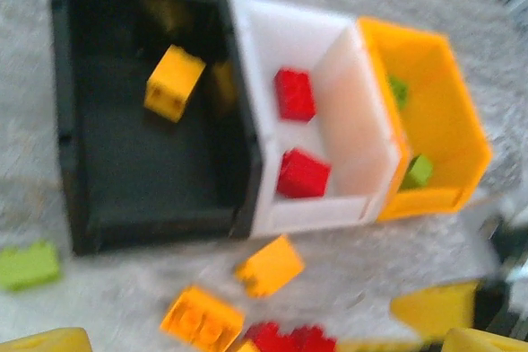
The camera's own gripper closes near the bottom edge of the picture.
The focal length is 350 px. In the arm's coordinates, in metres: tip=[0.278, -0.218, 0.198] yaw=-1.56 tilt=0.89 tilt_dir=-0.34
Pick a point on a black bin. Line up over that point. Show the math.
Black bin: at (68, 135)
Where the gripper would land: (165, 350)
Offset right in the picture ≈ -0.075 m
Offset up in the picture ≈ 0.109 m
Picture right, in the arm's axes = (cos(yaw), sin(yaw)) = (cos(-1.56), sin(-1.56)) = (0.011, -1.000)
Picture up, in the arm's axes = (-sin(yaw), cos(yaw)) = (1.000, 0.011)
Move = offset right × picture right + offset up × picture up = -0.075 × (0.011, -1.000) + 0.109 × (1.000, 0.011) = (0.108, 0.076) m
New position = tip + move = (0.278, -0.218) + (0.108, 0.076) = (0.386, -0.142) m
Length of the move = √(0.108² + 0.076²) = 0.132 m
Lined up before the move (within 0.02 m)? 0.132 ≥ 0.02, so no
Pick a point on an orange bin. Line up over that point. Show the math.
Orange bin: at (458, 125)
Where the gripper would land: (165, 350)
Offset right in the picture ≈ 0.257 m
Offset up in the picture ≈ 0.213 m
Picture right, in the arm's axes = (cos(yaw), sin(yaw)) = (cos(-1.56), sin(-1.56)) = (0.011, -1.000)
Picture up, in the arm's axes = (-sin(yaw), cos(yaw)) = (1.000, 0.011)
Move = offset right × picture right + offset up × picture up = 0.257 × (0.011, -1.000) + 0.213 × (1.000, 0.011) = (0.216, -0.255) m
New position = tip + move = (0.278, -0.218) + (0.216, -0.255) = (0.494, -0.473) m
Length of the move = √(0.216² + (-0.255)²) = 0.334 m
Lined up before the move (within 0.02 m)? 0.334 ≥ 0.02, so no
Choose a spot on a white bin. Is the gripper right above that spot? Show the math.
White bin: at (357, 99)
Where the gripper would land: (165, 350)
Offset right in the picture ≈ 0.133 m
Offset up in the picture ≈ 0.207 m
Picture right, in the arm's axes = (cos(yaw), sin(yaw)) = (cos(-1.56), sin(-1.56)) = (0.011, -1.000)
Picture up, in the arm's axes = (-sin(yaw), cos(yaw)) = (1.000, 0.011)
Move = offset right × picture right + offset up × picture up = 0.133 × (0.011, -1.000) + 0.207 × (1.000, 0.011) = (0.208, -0.131) m
New position = tip + move = (0.278, -0.218) + (0.208, -0.131) = (0.486, -0.349) m
Length of the move = √(0.208² + (-0.131)²) = 0.246 m
Lined up (within 0.02 m)? 0.246 ≥ 0.02, so no
